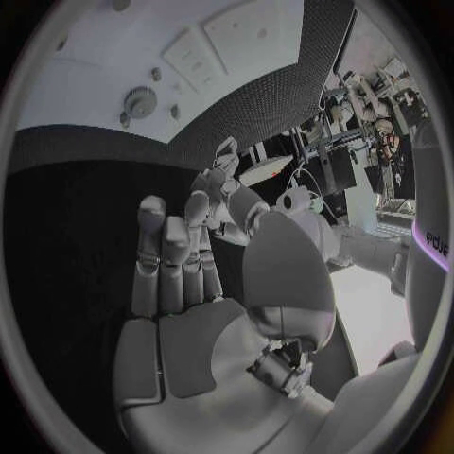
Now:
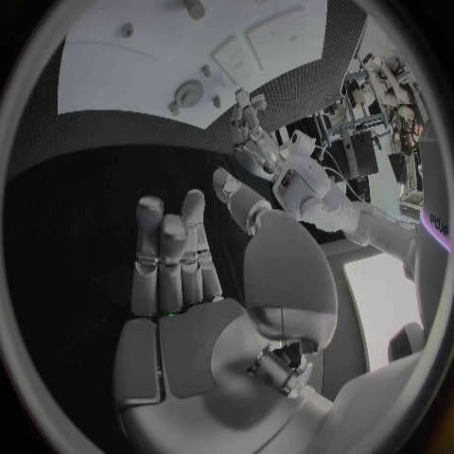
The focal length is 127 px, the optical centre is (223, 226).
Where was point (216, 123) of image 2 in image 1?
[179, 137]
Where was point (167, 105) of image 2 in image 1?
[117, 116]
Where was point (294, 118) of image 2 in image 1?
[270, 134]
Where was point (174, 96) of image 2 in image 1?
[123, 106]
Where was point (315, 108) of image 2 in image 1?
[292, 122]
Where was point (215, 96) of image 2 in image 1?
[172, 106]
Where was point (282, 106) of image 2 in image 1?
[255, 119]
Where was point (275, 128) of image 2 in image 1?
[250, 144]
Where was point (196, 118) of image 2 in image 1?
[155, 131]
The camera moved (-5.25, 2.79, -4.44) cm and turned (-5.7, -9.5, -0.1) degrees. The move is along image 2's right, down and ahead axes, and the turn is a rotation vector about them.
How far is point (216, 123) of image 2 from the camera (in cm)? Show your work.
In image 1: (179, 137)
Lens distortion: too large to triangulate
Depth ≈ 37.9 cm
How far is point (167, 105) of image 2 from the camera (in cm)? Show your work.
In image 1: (117, 116)
Lens distortion: too large to triangulate
Depth ≈ 21.8 cm
